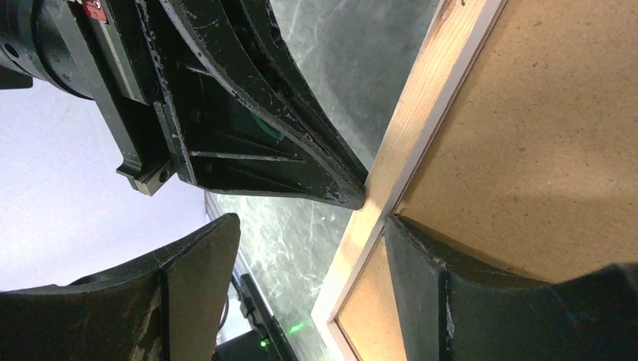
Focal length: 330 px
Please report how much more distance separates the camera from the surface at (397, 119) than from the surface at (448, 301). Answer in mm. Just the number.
49
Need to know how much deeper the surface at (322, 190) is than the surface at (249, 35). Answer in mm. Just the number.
30
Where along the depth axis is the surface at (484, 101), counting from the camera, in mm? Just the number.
105
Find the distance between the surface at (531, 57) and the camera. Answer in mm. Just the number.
90
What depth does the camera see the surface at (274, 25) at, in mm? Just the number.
134
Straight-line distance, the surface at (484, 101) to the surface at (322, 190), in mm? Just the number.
78
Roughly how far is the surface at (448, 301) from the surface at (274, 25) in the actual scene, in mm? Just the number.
119
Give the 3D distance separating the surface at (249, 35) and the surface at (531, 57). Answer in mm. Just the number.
95
